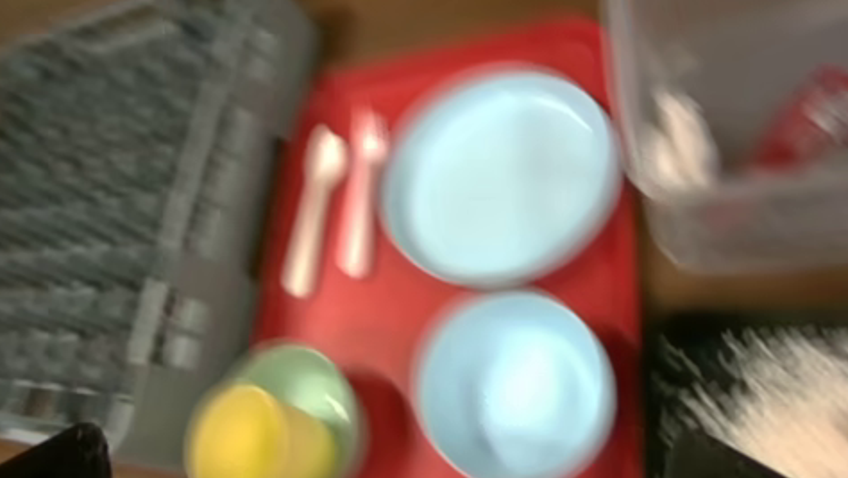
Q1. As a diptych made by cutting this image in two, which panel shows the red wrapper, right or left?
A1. right

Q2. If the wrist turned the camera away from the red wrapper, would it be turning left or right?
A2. left

